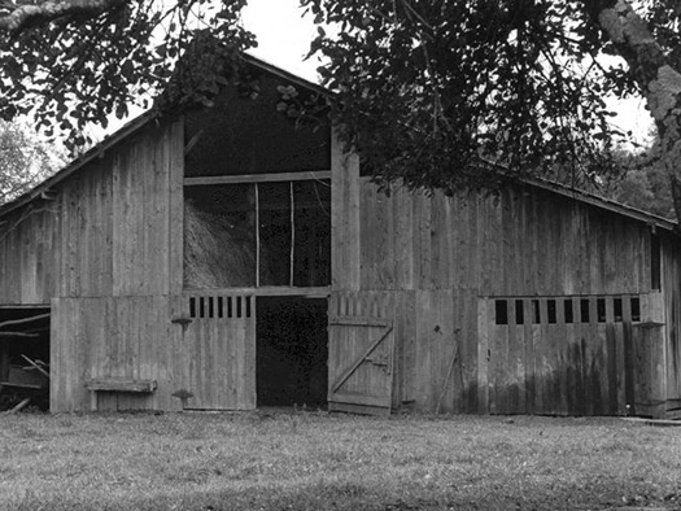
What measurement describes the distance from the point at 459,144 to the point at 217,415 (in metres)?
10.9

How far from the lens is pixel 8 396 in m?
24.2

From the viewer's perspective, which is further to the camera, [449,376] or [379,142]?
[449,376]

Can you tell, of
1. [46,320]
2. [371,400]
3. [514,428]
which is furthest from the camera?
[46,320]

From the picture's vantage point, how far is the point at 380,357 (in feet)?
64.7

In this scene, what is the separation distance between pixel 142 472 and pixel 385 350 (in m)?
8.68

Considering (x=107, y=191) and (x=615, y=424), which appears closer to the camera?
(x=615, y=424)

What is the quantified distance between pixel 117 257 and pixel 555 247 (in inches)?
367

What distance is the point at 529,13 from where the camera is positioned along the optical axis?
32.1 feet

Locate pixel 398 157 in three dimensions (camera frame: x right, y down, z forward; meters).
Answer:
(0.64, -1.08, 10.94)

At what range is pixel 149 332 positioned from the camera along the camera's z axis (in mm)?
21178

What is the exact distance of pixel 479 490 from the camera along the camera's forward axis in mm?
9511

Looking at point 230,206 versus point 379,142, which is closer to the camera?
point 379,142

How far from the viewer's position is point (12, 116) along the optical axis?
9274mm

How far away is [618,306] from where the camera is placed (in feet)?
61.3

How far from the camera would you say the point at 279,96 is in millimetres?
20193

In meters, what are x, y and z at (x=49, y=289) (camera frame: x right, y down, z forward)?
(-6.48, 0.77, 21.87)

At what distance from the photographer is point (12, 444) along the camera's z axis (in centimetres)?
1545

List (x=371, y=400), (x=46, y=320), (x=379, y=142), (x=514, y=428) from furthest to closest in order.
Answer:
1. (x=46, y=320)
2. (x=371, y=400)
3. (x=514, y=428)
4. (x=379, y=142)

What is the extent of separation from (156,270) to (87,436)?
5.50 metres

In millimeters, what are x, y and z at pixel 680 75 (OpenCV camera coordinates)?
(2174, -1150, 6371)

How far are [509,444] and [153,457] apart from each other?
191 inches

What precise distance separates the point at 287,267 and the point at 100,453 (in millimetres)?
10856
